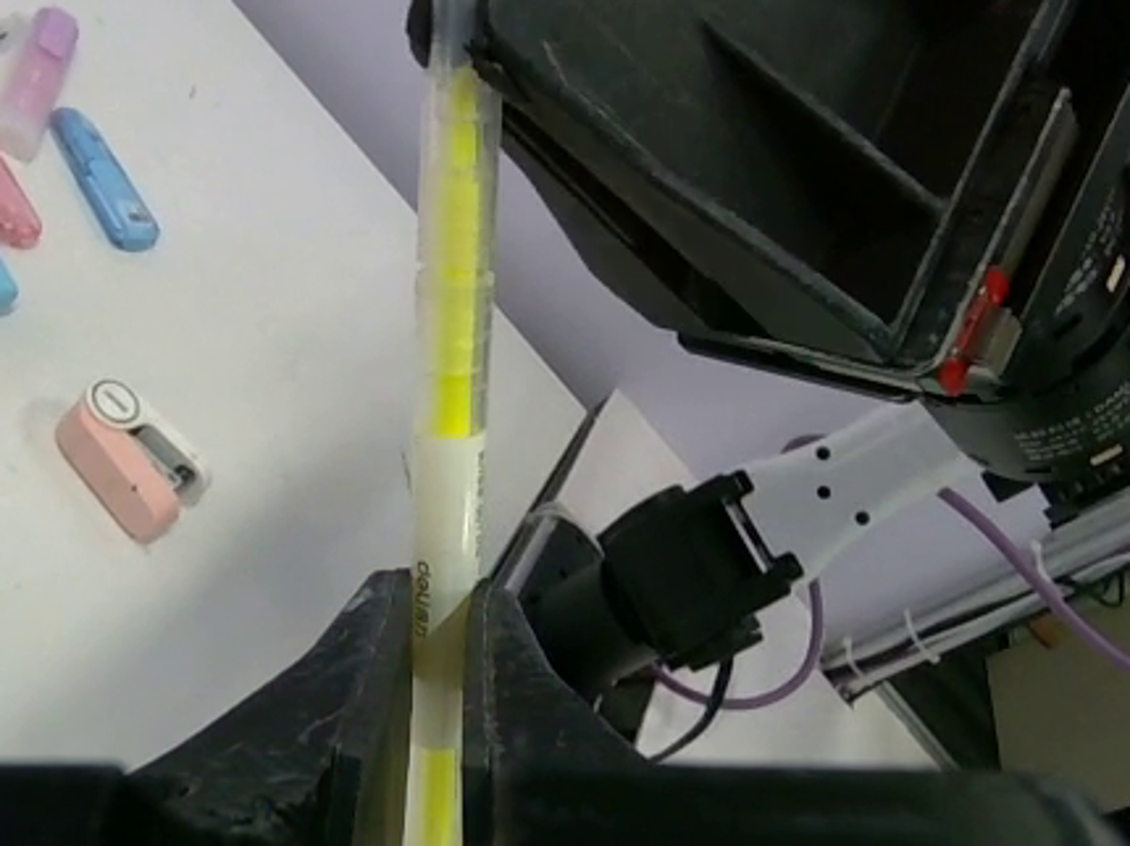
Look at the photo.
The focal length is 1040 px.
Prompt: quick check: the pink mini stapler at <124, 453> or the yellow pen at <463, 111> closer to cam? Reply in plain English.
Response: The yellow pen is closest.

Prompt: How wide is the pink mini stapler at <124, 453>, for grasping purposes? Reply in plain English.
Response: Looks like 0.040 m.

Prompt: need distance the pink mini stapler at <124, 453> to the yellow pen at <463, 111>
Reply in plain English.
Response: Best guess: 0.336 m.

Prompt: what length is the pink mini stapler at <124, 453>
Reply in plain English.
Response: About 0.060 m.

